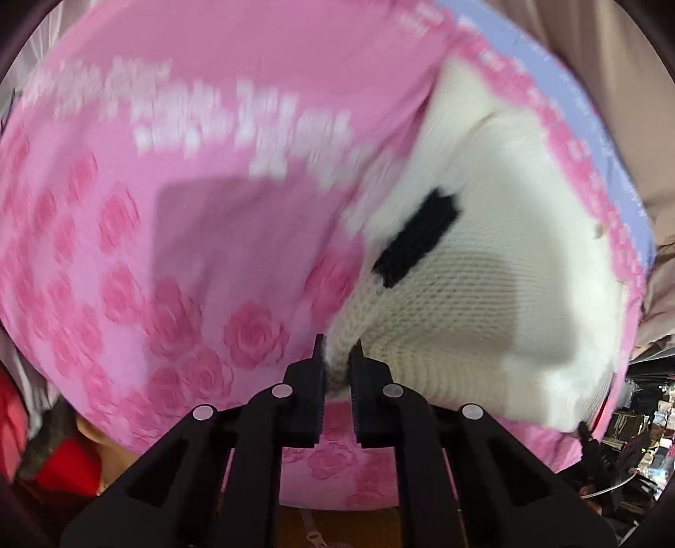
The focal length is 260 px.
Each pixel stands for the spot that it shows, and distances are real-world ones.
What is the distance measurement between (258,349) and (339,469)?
9.9cm

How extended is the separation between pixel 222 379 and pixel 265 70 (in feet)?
0.617

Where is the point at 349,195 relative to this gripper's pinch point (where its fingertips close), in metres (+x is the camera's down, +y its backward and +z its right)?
(-0.078, -0.007, 0.007)

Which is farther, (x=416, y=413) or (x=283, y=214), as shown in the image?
(x=283, y=214)

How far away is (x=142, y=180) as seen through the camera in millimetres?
106

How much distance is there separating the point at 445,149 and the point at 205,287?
16.6 centimetres

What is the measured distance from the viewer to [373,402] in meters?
0.076

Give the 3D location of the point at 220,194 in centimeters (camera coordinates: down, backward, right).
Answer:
(-4.1, -11.9, -5.9)

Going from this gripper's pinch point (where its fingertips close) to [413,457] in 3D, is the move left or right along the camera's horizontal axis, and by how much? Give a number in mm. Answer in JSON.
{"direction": "right", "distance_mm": 19}

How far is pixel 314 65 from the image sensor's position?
13.4 cm

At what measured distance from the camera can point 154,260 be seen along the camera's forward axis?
0.109 meters

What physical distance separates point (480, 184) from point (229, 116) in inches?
6.76

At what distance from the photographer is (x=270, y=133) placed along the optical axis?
4.97 inches

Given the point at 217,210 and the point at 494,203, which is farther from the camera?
the point at 494,203

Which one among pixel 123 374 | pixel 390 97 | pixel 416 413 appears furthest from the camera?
pixel 390 97

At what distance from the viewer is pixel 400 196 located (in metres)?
0.141

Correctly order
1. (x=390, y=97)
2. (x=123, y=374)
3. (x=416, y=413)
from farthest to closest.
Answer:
(x=390, y=97), (x=123, y=374), (x=416, y=413)

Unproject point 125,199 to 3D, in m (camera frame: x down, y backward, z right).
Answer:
(-0.041, -0.103, -0.117)

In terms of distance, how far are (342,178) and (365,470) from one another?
0.186 metres

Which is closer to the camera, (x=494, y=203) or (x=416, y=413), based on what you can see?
(x=416, y=413)

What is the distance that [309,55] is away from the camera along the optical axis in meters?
0.133

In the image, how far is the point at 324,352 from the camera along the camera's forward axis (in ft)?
0.340

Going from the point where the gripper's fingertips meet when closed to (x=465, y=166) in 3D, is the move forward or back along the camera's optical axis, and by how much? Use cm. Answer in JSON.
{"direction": "forward", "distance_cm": 2.4}

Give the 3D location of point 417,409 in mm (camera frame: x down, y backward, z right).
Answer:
(41, -68, 24)

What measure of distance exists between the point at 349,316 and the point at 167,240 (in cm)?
9.8

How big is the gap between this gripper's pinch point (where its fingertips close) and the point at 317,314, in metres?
0.018

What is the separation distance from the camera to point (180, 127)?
0.113 meters
